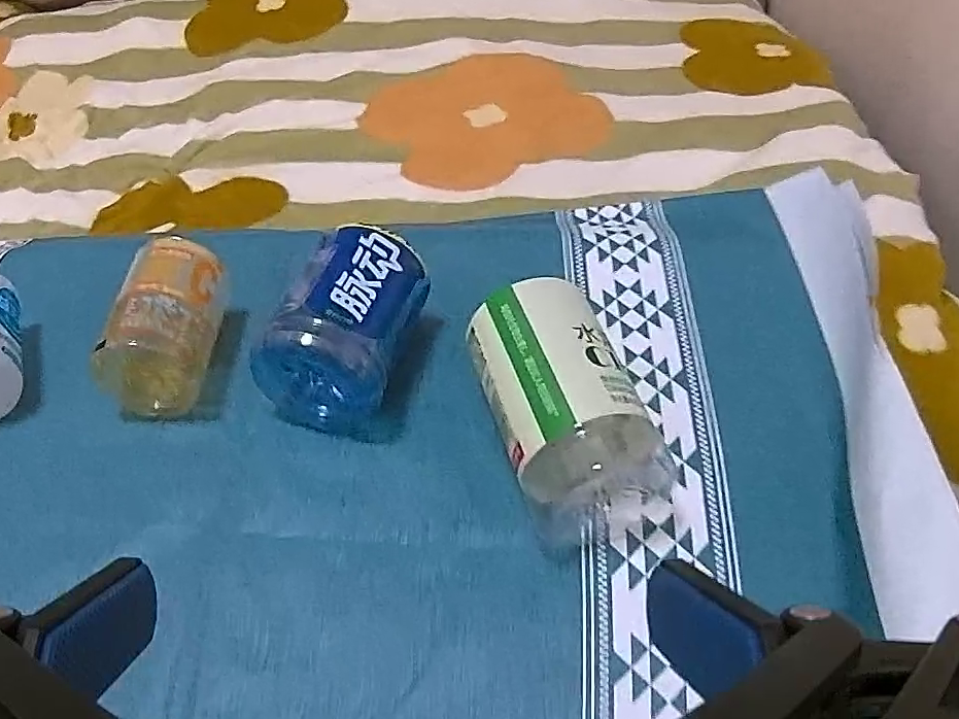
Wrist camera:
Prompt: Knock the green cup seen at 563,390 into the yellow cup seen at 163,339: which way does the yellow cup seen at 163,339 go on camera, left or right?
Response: Left.

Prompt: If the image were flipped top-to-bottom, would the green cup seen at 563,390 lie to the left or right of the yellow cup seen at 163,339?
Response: Right.

